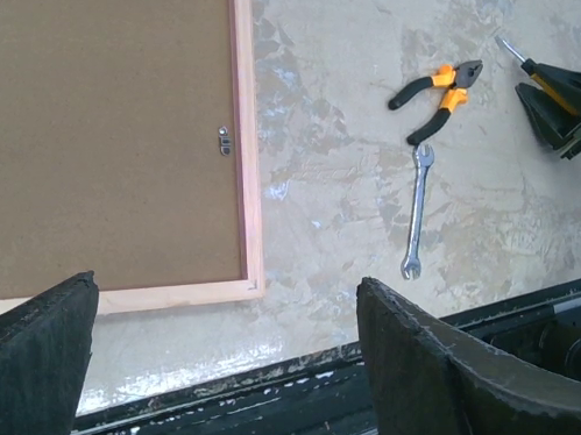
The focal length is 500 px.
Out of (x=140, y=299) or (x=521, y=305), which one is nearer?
(x=140, y=299)

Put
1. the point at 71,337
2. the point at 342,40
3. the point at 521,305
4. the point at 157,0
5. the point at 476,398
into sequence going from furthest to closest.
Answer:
the point at 521,305, the point at 342,40, the point at 157,0, the point at 71,337, the point at 476,398

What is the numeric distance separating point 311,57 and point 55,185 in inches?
9.81

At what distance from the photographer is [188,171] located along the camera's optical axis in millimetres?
377

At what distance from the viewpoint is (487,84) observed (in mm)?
576

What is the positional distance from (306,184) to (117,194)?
0.166m

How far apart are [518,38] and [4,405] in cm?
66.7

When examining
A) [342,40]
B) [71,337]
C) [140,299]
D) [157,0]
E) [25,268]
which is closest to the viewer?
[71,337]

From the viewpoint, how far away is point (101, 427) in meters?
0.339

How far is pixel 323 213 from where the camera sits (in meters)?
0.445

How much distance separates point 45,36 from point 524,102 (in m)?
0.526

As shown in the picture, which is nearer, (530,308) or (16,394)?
(16,394)

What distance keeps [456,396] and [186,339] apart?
0.317 m

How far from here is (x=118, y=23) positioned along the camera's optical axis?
352 millimetres

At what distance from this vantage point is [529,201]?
1.969 ft

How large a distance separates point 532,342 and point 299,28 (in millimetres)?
424

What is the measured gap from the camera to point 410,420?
10.1 cm

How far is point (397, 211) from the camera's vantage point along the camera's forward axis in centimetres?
49.2

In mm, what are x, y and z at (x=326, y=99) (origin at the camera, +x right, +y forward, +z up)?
(32, 454, 107)

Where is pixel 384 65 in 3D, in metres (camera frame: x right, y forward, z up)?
(0.092, 0.495, 0.150)

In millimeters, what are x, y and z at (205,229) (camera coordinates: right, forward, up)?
(-66, 383, -9)

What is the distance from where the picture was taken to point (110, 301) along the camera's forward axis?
1.082 feet

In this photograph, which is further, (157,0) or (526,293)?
(526,293)
